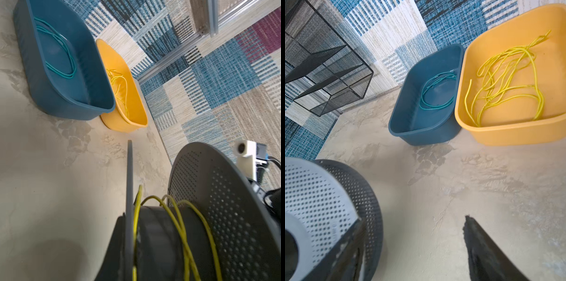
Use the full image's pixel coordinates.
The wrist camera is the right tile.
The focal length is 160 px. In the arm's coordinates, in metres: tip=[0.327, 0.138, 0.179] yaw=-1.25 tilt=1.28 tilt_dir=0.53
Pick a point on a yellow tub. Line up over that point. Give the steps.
Yellow tub: pixel (521, 136)
Going straight down, the gripper lands at: (487, 262)
Error right in the image ≈ 0.093 m
Error up in the image ≈ 0.119 m
Image right, in the arm's axes = (cos(yaw), sin(yaw)) = (cos(-1.25), sin(-1.25)) = (0.315, -0.949)
Image up, in the arm's axes = (-sin(yaw), cos(yaw)) = (0.949, 0.315)
Move = error right × image right + error up × image up = 0.093 × (0.315, -0.949) + 0.119 × (0.949, 0.315) = (0.142, -0.051) m
New position = tip + move = (0.327, 0.138) + (0.142, -0.051) = (0.469, 0.087) m
Length of the move = √(0.142² + (-0.051)²) = 0.151 m
Lined up to begin with (within 0.02 m)? 0.151 ≥ 0.02, so no
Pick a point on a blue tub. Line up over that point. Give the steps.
Blue tub: pixel (423, 133)
Going straight down, the gripper lands at: (487, 262)
Error right in the image ≈ -0.043 m
Error up in the image ≈ 0.179 m
Image right, in the arm's axes = (cos(yaw), sin(yaw)) = (cos(-1.25), sin(-1.25)) = (0.315, -0.949)
Image up, in the arm's axes = (-sin(yaw), cos(yaw)) = (0.949, 0.315)
Move = error right × image right + error up × image up = -0.043 × (0.315, -0.949) + 0.179 × (0.949, 0.315) = (0.156, 0.097) m
New position = tip + move = (0.327, 0.138) + (0.156, 0.097) = (0.483, 0.235) m
Length of the move = √(0.156² + 0.097²) = 0.184 m
Lined up to begin with (within 0.02 m)? 0.184 ≥ 0.02, so no
